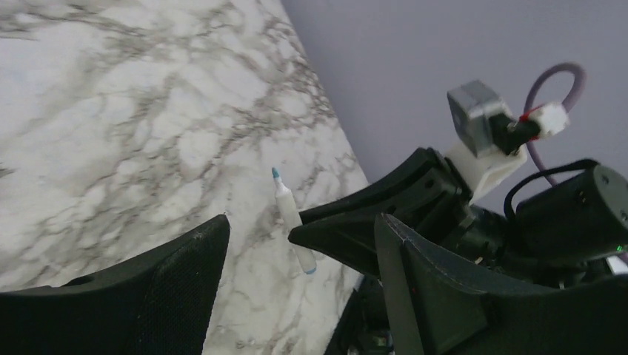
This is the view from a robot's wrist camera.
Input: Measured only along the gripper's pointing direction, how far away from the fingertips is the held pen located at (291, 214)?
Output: 6.0 cm
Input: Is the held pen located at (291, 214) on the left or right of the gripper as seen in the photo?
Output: left
